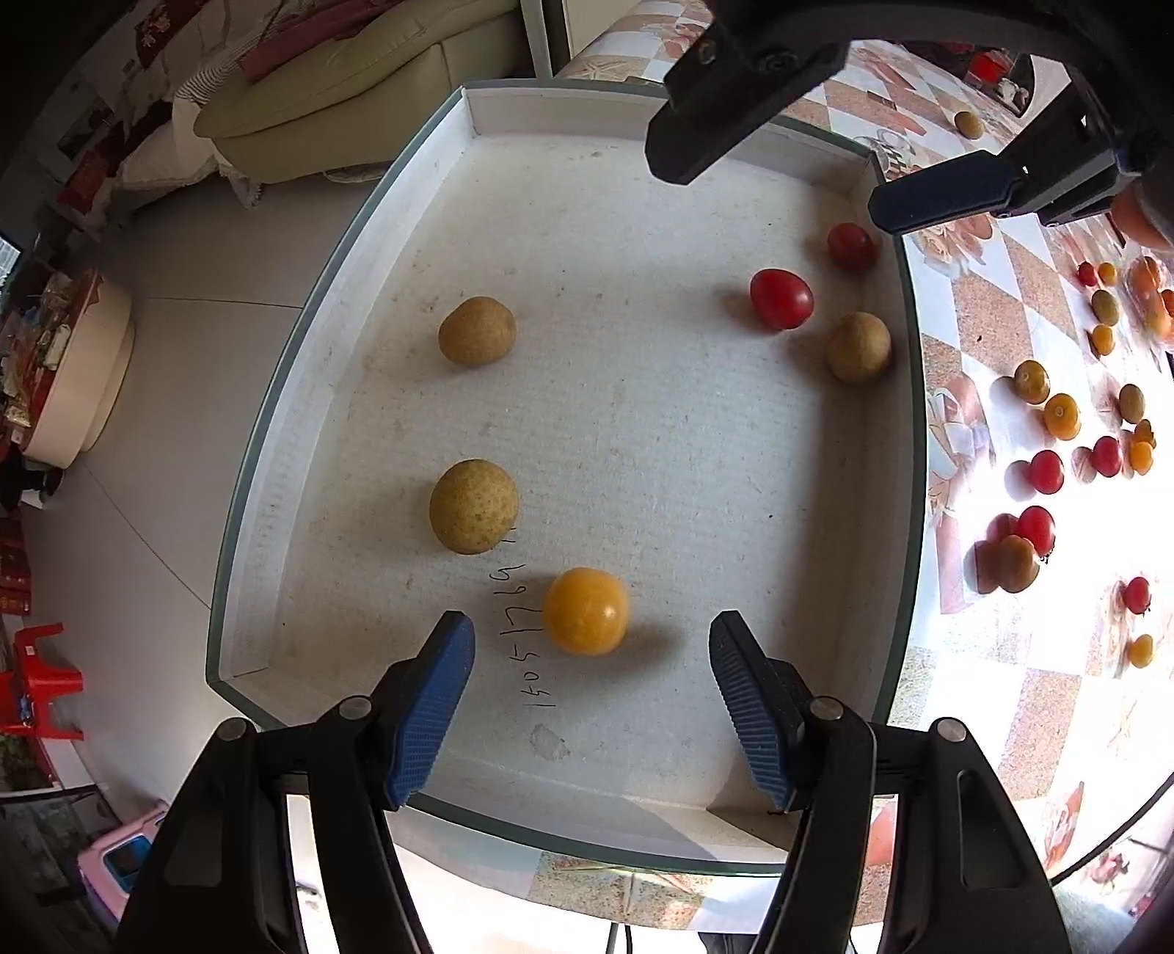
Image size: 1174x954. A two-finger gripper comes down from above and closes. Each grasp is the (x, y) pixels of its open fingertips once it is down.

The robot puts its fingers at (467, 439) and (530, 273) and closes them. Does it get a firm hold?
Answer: Yes

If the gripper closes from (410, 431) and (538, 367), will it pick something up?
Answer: No

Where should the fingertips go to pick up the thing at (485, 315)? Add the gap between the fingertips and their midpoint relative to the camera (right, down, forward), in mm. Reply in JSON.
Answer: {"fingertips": [[423, 379], [545, 314]], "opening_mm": 49, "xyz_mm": [-38, -54, 150]}

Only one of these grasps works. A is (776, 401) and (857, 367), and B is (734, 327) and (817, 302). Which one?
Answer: B

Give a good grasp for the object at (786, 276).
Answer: [[770, 261], [784, 374]]

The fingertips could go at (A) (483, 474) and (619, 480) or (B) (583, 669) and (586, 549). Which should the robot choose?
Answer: B

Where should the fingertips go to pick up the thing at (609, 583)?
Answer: [[531, 556], [643, 663]]

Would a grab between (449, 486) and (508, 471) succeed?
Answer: No

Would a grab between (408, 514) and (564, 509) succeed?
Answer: Yes

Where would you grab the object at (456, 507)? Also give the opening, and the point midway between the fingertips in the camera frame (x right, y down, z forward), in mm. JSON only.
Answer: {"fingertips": [[445, 582], [522, 443]], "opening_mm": 50, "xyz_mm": [-34, 4, 138]}

